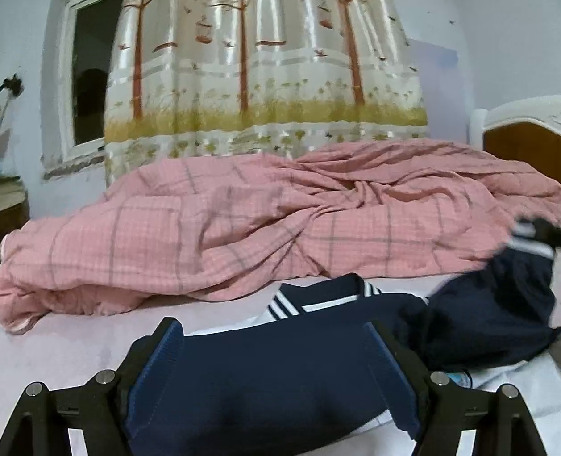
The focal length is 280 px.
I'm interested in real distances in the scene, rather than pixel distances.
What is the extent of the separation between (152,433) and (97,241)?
11.88 inches

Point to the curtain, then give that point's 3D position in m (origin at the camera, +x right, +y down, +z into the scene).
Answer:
(263, 52), at (-0.058, -0.666, 0.886)

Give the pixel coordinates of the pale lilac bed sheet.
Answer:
(26, 378)

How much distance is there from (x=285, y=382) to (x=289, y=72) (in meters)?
1.00

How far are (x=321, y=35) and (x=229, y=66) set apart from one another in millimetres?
382

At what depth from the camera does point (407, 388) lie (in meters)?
0.07

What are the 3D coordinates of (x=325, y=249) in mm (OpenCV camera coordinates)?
(84, 40, 511)

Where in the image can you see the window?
[93,61]

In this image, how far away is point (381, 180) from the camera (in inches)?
26.25

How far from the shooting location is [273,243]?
19.76 inches

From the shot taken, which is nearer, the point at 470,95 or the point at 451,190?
the point at 451,190

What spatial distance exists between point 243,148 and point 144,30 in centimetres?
64.9

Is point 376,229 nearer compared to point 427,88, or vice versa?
point 376,229

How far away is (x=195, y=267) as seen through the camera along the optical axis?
437 mm

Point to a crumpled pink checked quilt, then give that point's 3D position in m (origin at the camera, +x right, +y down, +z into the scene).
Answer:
[254, 222], at (-0.050, -0.010, 0.523)

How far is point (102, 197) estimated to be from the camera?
1.963 feet

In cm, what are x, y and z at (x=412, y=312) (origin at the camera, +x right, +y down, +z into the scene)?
(18.0, 11.1, 32.8)

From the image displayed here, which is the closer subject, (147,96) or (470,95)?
(147,96)

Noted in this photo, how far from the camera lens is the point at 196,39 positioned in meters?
0.87

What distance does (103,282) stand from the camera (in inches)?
13.79

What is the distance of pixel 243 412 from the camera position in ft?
0.70
